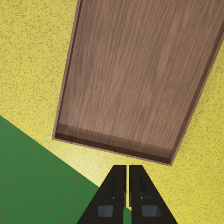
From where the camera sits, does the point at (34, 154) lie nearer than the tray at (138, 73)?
No.
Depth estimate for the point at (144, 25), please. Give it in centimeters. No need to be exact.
35 centimeters.
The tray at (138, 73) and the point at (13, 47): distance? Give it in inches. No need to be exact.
7 inches.
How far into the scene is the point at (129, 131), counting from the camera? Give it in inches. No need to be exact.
16 inches.
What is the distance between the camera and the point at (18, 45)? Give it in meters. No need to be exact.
0.37 meters.
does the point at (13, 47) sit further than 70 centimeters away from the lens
No.
